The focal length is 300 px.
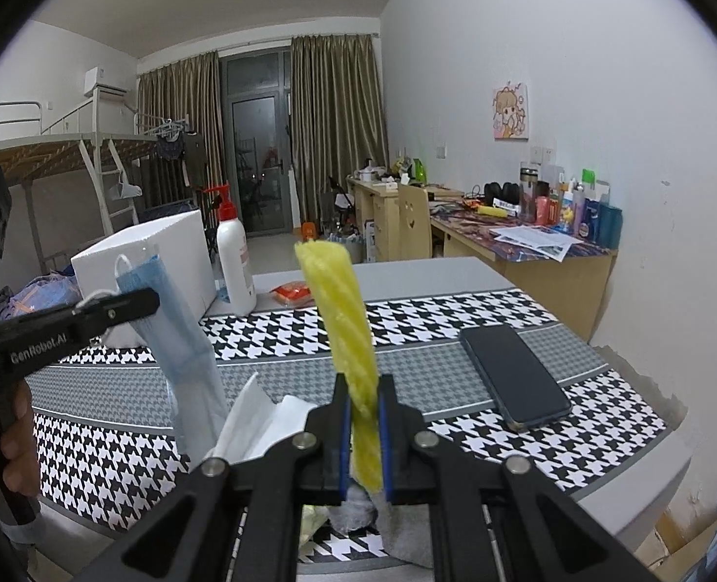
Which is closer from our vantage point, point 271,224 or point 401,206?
point 401,206

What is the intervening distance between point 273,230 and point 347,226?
1636 millimetres

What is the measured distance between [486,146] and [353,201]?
1.857 meters

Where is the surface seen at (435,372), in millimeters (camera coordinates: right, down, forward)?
(82, 87, 305)

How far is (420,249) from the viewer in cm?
120.4

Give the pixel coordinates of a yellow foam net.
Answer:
(344, 304)

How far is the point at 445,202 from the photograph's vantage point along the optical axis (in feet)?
4.237

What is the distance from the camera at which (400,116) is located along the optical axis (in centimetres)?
285.5

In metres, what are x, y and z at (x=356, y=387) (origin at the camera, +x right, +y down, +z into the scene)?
(-0.001, 0.033, 0.099)

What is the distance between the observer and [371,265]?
600mm

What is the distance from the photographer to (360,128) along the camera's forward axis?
341.6 centimetres

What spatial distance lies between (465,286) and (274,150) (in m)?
3.768

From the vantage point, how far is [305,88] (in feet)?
10.146

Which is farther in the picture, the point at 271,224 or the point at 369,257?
the point at 271,224

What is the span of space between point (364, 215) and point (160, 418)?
2.608 m

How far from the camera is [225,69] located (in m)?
2.874

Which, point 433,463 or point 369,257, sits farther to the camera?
point 369,257

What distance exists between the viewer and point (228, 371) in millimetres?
318

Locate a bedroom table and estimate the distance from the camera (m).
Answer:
(461, 309), 0.429 m
